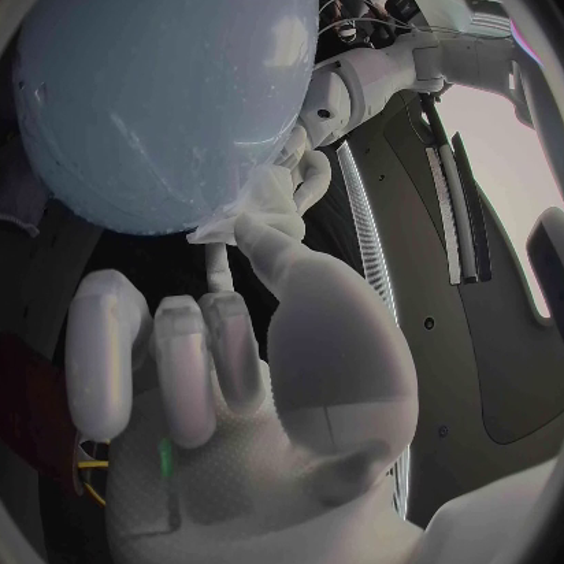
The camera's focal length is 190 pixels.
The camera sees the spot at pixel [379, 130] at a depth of 188.0 centimetres.
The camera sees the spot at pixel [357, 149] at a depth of 212.6 centimetres.
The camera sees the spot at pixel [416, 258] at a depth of 132.6 centimetres.
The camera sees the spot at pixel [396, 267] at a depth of 146.3 centimetres.
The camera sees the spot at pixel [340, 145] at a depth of 239.3 centimetres.
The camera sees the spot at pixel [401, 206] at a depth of 151.9 centimetres.
